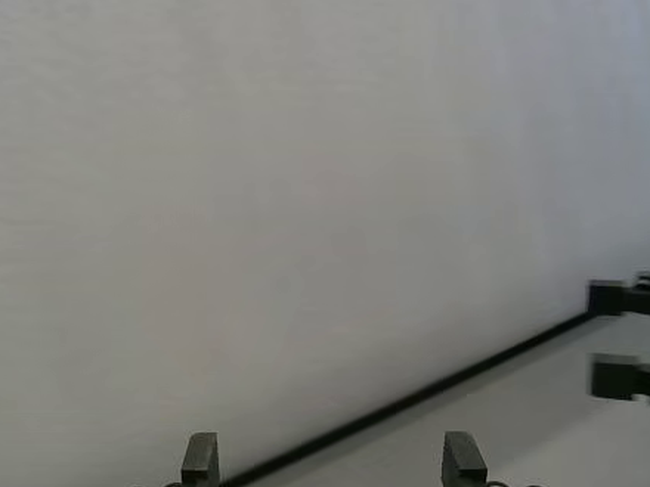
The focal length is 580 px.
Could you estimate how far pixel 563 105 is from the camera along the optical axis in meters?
0.713

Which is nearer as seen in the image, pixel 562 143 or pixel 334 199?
pixel 334 199

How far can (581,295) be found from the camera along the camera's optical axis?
71.6 cm

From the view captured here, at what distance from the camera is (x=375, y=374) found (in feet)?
1.791

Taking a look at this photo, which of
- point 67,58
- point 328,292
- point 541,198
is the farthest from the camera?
point 541,198

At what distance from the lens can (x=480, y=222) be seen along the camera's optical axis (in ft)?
2.072

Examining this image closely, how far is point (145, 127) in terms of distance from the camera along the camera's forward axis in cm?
45.3

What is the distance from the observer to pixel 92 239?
16.76 inches

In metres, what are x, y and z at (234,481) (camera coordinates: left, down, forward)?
(0.074, 0.196, 0.460)

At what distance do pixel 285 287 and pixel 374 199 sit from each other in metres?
0.127

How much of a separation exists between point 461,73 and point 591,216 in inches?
10.10

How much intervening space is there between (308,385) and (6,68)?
342mm

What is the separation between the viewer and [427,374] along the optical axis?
57.8 centimetres

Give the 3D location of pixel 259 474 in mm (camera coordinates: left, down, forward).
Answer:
(55, 194, 473)

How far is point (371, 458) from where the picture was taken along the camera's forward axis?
559mm

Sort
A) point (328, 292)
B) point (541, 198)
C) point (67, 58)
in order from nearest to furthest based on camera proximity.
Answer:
point (67, 58) → point (328, 292) → point (541, 198)

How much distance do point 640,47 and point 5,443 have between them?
2.798 feet

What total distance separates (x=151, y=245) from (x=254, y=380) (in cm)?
14.1

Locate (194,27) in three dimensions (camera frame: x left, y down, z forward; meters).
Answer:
(0.107, -0.176, 0.480)

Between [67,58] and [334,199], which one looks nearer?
[67,58]

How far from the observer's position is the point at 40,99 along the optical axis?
0.415m

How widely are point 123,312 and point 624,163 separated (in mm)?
658
